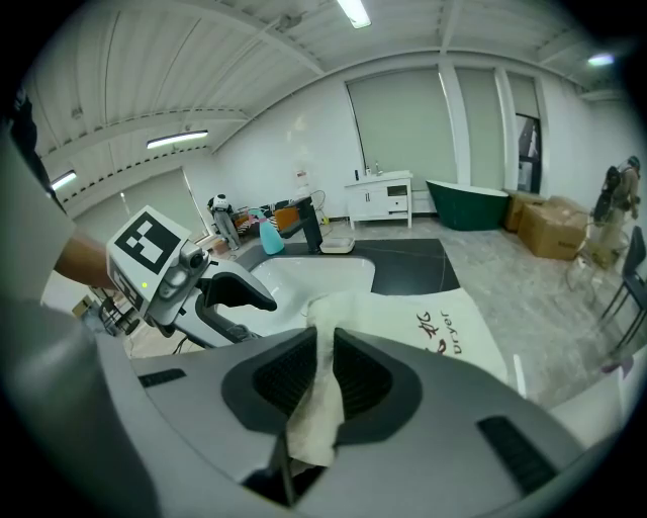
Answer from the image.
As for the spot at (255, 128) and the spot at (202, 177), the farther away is the spot at (202, 177).
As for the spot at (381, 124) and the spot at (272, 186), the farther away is the spot at (272, 186).
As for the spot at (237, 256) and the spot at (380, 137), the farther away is the spot at (237, 256).
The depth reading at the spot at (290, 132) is 2.45m.
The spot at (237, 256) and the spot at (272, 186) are 1.77m apart.
